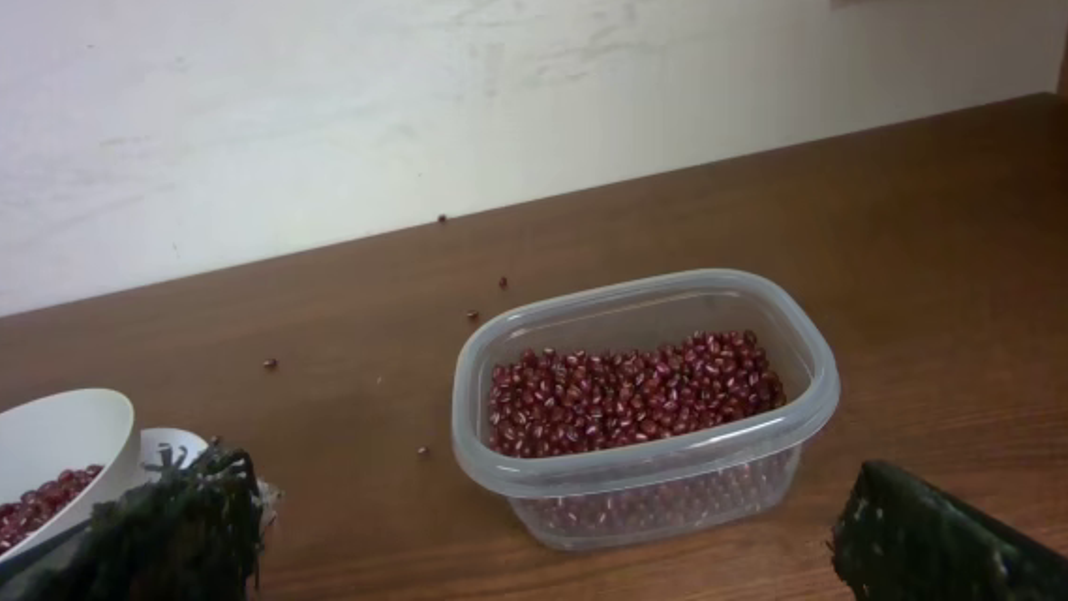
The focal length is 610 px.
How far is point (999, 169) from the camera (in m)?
0.508
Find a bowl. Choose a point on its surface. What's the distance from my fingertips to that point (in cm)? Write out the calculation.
Where the fingertips would meet: pixel (558, 485), depth ≈ 9.5 cm
Bowl: pixel (659, 489), depth ≈ 24.4 cm
Forward = object depth - fingertip depth = 24.4 - 9.5 = 14.9 cm
Right of the fingertips ≈ 4.0 cm
Down from the fingertips ≈ 5.6 cm
Distance = √(forward² + right² + down²) = √(14.9² + 4.0² + 5.6²) = 16.4 cm
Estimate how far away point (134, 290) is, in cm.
62.4
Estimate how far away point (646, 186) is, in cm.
61.1
